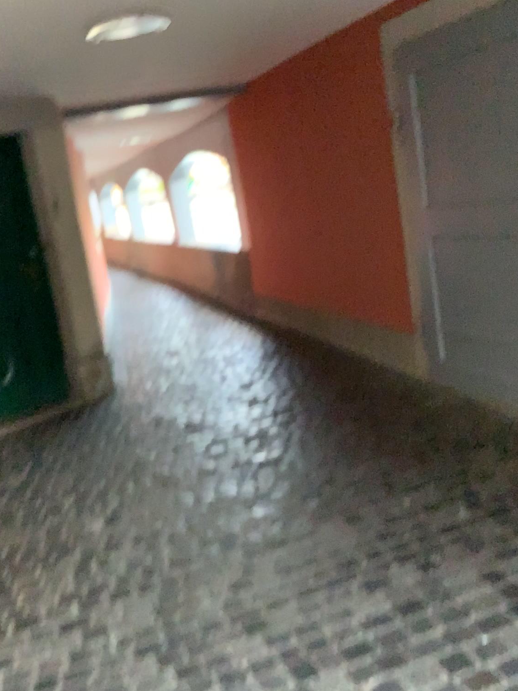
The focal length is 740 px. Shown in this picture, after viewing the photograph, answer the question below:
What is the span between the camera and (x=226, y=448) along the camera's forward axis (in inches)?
157

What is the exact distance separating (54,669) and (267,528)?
1015 millimetres

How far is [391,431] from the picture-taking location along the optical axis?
12.6 feet

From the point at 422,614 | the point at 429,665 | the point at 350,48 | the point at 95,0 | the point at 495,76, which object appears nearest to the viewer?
the point at 429,665

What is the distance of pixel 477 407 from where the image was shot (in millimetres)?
3944

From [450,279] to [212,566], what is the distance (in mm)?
2052

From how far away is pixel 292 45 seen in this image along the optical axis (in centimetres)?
450

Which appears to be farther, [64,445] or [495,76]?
[64,445]

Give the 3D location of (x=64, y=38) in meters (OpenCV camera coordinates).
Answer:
(-0.83, -1.31, 3.13)

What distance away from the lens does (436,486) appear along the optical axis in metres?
3.16

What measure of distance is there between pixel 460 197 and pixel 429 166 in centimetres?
31

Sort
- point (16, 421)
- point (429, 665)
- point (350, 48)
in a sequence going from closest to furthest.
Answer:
point (429, 665) → point (350, 48) → point (16, 421)

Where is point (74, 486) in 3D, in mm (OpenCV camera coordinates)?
(-940, 721, 3764)

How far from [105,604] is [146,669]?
17.6 inches

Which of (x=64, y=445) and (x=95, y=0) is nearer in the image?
(x=95, y=0)

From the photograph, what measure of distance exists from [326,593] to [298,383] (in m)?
2.37

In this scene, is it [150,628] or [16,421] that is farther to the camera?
[16,421]

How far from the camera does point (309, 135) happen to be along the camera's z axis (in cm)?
500

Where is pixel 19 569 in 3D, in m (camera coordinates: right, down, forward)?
(-0.96, 0.90, 2.97)

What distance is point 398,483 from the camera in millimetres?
3248

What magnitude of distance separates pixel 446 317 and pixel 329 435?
0.92 m

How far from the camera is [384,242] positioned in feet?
14.8

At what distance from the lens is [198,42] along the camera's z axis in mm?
3785
